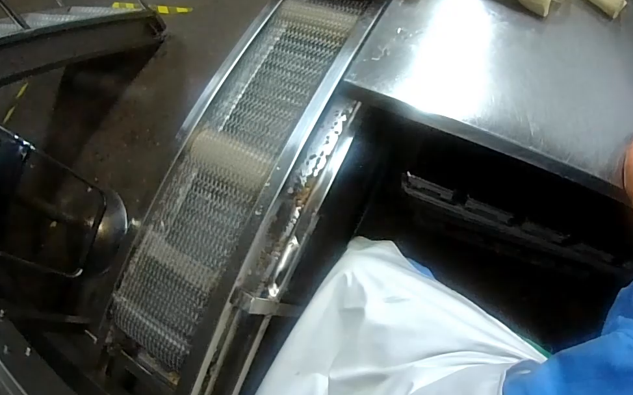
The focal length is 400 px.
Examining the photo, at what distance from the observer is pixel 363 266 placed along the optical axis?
2.056 ft

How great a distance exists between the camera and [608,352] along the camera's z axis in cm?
20.0

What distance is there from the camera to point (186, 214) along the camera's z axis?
0.577 metres

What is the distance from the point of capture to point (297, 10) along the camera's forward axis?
658 mm

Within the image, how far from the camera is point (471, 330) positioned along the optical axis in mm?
482

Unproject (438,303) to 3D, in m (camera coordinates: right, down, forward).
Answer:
(0.168, 0.152, 0.532)

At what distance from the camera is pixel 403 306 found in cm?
54.5

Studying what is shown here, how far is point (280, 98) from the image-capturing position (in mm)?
606

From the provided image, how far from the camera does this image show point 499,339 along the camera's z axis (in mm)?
466

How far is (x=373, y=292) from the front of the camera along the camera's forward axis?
58.3cm
